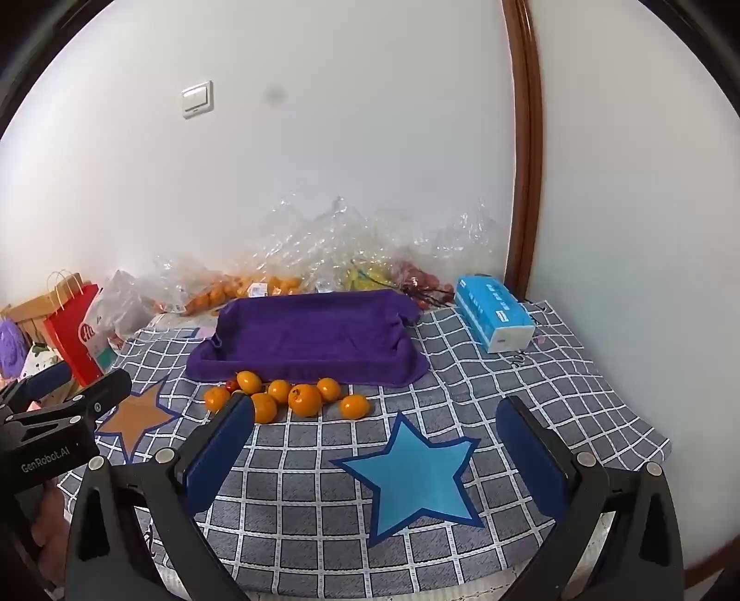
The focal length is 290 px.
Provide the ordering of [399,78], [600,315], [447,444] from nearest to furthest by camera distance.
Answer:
[447,444] < [600,315] < [399,78]

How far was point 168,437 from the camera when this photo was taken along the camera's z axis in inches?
11.50

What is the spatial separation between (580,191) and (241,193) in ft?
2.469

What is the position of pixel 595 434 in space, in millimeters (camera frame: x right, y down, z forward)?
(294, 160, 274)

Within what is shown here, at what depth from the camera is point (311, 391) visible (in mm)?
350

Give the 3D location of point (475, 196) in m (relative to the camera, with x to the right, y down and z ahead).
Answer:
(0.248, -0.294, 0.634)

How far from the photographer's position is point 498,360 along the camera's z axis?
0.423 metres

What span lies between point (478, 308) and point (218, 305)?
57.3 cm

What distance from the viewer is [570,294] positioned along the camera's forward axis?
520mm

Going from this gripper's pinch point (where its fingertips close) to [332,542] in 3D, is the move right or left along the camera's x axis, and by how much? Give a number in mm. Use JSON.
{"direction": "left", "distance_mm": 43}

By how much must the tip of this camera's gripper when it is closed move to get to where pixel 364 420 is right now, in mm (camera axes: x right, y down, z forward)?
(-15, 97, 218)

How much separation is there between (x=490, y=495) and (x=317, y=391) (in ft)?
0.812

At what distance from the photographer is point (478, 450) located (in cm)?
29.0

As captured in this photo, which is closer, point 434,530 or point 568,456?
point 568,456

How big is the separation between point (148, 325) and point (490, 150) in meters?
0.952

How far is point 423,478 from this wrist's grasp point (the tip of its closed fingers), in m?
0.205

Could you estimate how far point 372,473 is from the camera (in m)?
0.278

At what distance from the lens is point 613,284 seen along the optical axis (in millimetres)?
381

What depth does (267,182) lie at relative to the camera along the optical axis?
578 mm

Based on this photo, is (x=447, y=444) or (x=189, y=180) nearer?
(x=447, y=444)

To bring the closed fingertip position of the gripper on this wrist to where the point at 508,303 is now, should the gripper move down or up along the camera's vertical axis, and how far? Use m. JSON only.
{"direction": "up", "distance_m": 0.056}

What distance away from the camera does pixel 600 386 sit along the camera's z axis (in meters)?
0.368

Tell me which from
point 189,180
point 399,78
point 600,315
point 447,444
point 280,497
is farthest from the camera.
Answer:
point 189,180

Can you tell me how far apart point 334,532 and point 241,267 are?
581 millimetres

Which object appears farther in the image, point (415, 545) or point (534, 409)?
point (534, 409)

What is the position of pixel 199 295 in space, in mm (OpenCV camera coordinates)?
(-420, -48, 587)

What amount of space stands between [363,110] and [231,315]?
1.708 feet
